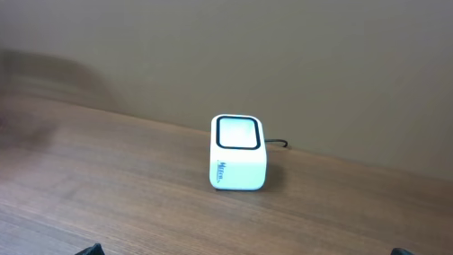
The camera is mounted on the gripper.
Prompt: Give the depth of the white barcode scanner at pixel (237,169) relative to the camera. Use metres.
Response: Roughly 0.456 metres from the viewpoint.

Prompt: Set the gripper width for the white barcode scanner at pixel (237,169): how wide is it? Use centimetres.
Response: 8.7 centimetres or so.

